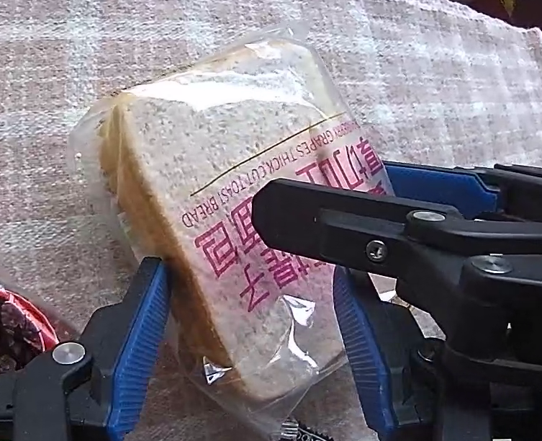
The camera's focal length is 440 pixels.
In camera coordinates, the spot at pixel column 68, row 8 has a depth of 14.3 cm.
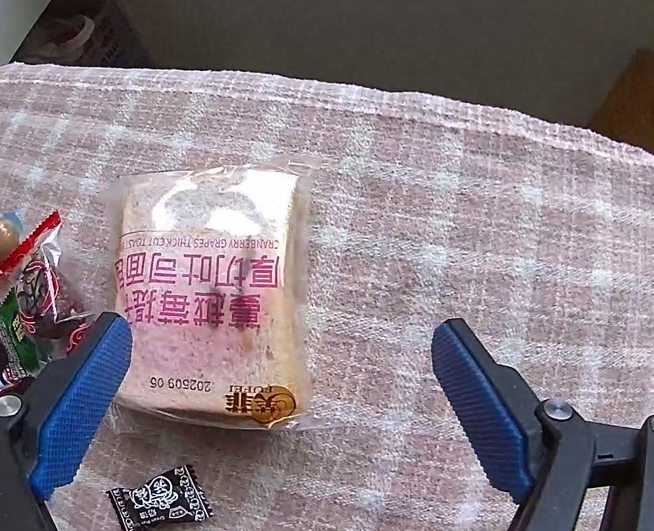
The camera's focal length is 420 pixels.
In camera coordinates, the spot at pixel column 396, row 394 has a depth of 17.8 cm.
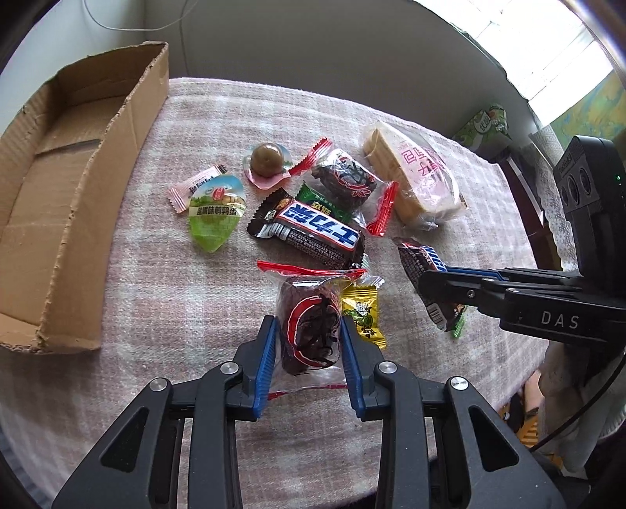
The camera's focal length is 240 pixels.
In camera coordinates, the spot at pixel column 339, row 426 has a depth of 13.4 cm.
